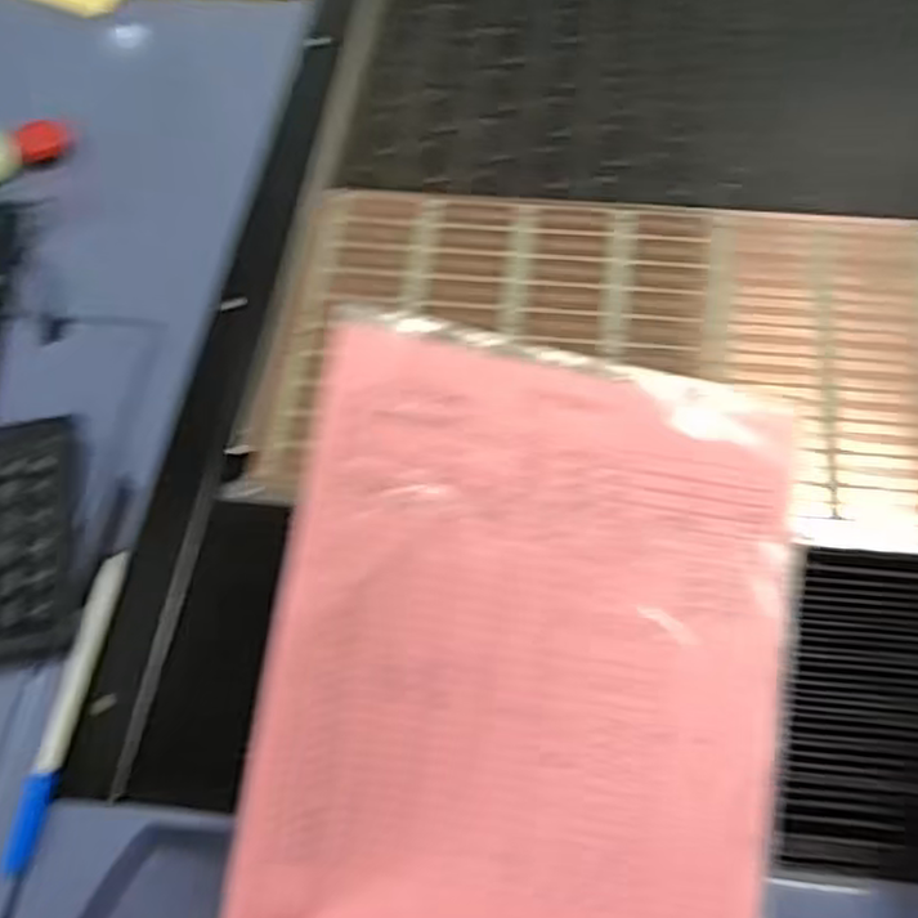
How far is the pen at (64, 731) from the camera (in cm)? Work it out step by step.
Edge pixels: (118, 553), (8, 877)
Actual size across the view ≈ 18.2 cm
Apparent size = √((118 - 8)² + (877 - 553)²) = 342 px
Focal length ≈ 870 px
Depth = focal length · actual size / apparent size = 870 · 18.2 / 342 = 46.3 cm
